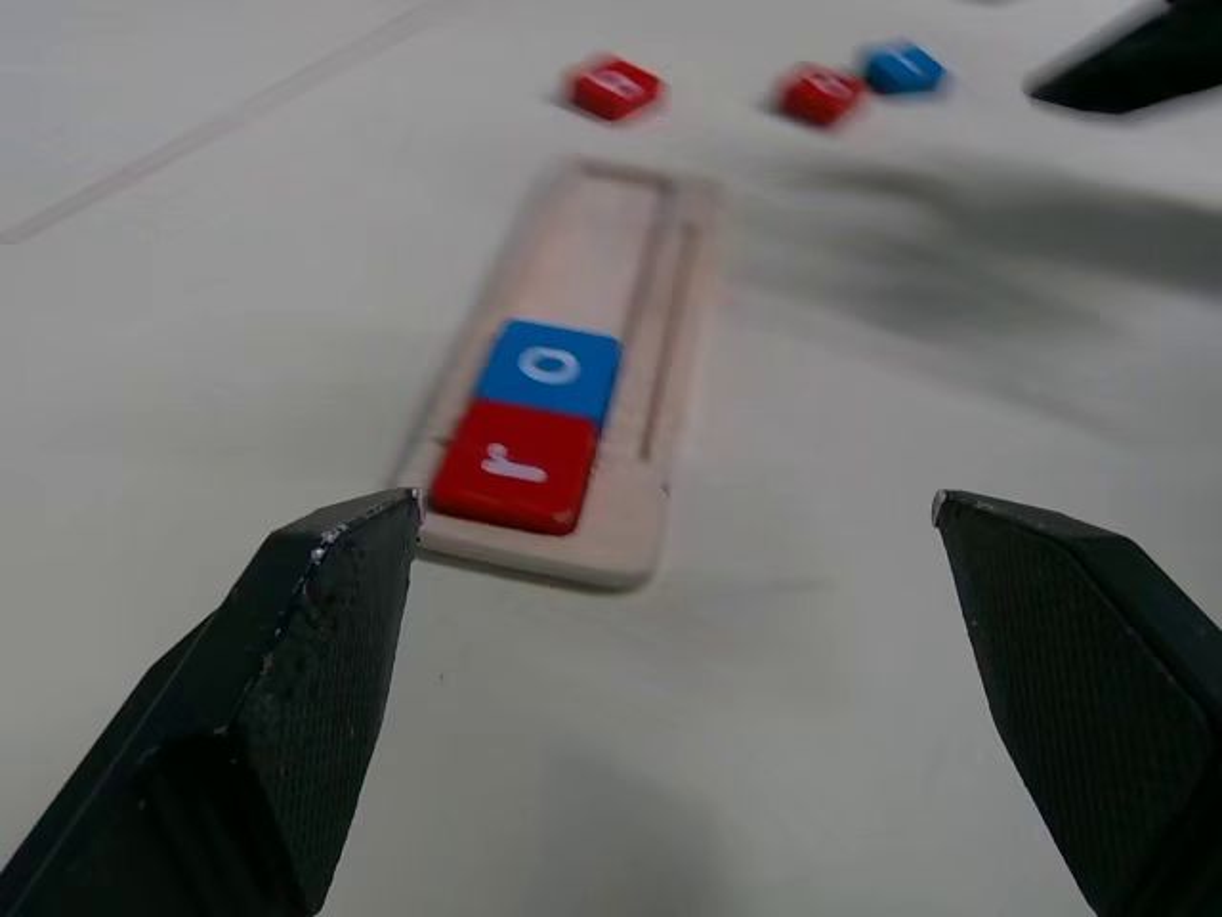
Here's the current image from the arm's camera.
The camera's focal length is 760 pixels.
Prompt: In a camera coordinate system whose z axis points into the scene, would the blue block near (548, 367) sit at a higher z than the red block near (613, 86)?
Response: No

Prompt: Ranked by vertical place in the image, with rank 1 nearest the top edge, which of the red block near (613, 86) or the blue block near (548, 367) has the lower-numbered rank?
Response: The red block

